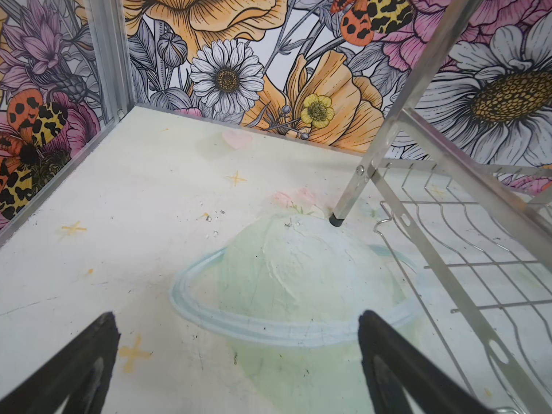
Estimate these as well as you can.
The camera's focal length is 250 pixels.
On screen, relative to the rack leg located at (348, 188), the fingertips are lower.
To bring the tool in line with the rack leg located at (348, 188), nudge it right.
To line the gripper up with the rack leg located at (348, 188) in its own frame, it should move 12 centimetres right and 4 centimetres down.
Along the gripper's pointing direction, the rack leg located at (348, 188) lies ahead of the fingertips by 18 centimetres.
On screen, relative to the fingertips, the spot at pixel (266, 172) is higher.
